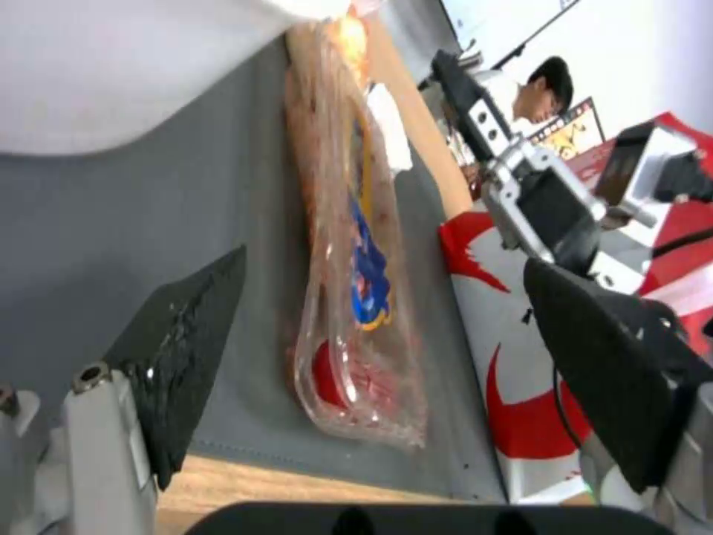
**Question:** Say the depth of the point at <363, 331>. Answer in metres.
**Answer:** 0.179 m

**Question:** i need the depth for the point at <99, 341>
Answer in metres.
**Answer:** 0.115 m

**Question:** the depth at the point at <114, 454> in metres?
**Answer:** 0.061 m

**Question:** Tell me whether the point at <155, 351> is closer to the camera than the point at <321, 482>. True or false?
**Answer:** true

